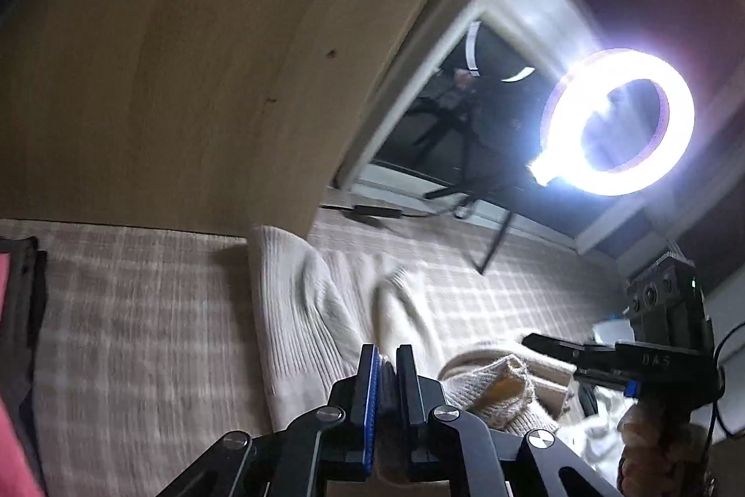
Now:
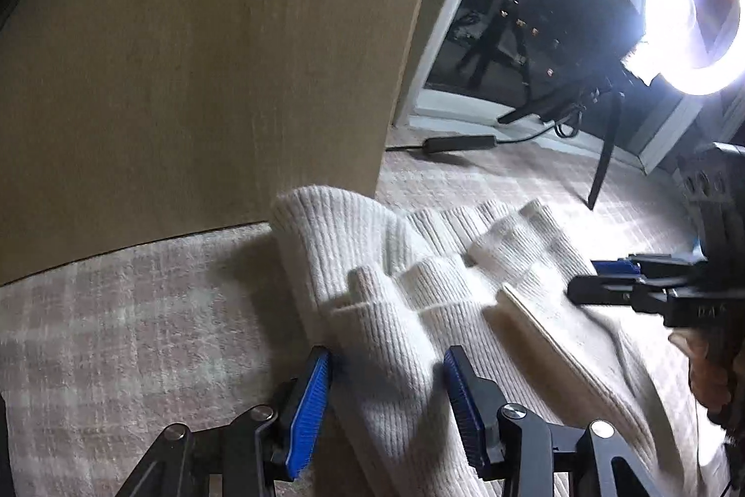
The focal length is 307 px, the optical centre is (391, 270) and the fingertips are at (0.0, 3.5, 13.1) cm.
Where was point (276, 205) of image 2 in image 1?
[252, 232]
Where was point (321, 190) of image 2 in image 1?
[276, 232]
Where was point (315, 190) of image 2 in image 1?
[272, 229]
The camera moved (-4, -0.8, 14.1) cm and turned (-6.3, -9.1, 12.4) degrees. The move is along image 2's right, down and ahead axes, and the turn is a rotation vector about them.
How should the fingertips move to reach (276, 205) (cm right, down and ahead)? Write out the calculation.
Match in image 1: (252, 232)
Lens distortion: too large to triangulate
Depth by eye ≈ 14.1 cm
Right of the camera ≈ -5.6 cm
Down from the camera ≈ -3.2 cm
Offset = (right, down, depth) - fingertips = (-5.6, -3.2, 14.1) - (0.0, 3.5, 13.1) = (-5.6, -6.7, 1.0) cm
Between the fingers? no
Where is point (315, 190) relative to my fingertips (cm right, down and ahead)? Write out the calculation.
Match in image 1: (272, 229)
Lens distortion: too large to triangulate
Depth by eye ≈ 14.1 cm
Right of the camera ≈ -3.7 cm
Down from the camera ≈ -3.8 cm
Offset = (right, down, depth) - fingertips = (-3.7, -3.8, 14.1) - (0.0, 3.5, 13.1) = (-3.7, -7.3, 1.0) cm
Between the fingers? no
